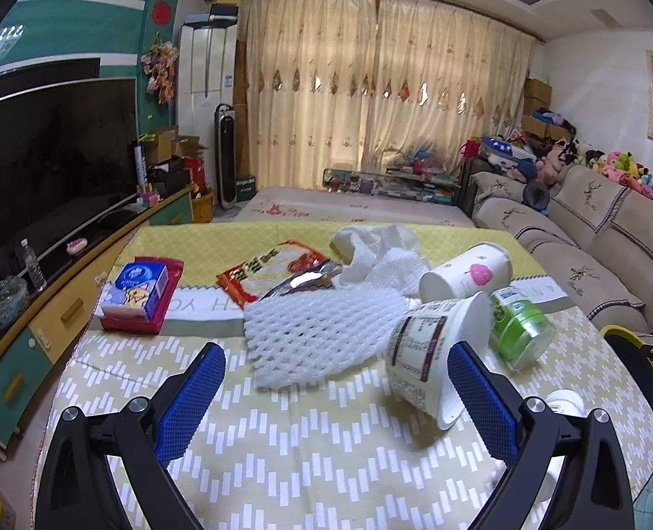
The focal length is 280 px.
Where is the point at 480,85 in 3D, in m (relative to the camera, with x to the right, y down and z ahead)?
(1.487, -1.779, 1.990)

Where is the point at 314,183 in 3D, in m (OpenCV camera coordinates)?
(-0.127, -0.823, 2.711)

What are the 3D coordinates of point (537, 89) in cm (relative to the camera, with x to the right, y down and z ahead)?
(207.0, -176.2, 171.9)

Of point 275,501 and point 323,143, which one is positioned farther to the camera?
point 323,143

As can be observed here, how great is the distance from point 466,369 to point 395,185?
8.119ft

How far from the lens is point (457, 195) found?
2297 millimetres

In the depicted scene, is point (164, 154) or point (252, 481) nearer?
point (252, 481)

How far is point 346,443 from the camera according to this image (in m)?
0.150

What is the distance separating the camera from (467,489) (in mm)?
114

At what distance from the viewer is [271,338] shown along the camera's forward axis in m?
0.201

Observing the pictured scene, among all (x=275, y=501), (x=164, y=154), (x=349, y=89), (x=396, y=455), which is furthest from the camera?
(x=349, y=89)

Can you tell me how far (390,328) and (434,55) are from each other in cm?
284.0

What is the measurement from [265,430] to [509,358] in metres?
0.209

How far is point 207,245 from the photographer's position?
32.5cm

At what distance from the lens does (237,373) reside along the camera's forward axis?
19.1 cm

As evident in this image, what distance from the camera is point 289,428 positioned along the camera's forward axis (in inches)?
6.16

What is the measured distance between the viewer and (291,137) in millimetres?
2500

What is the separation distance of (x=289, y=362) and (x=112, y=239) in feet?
4.753

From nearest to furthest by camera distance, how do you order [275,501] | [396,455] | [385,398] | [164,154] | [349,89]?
[275,501] < [396,455] < [385,398] < [164,154] < [349,89]

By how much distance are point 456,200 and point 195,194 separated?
2240mm

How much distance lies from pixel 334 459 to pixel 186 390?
115 mm

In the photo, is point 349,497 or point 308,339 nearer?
point 349,497

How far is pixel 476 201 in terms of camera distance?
1852 mm
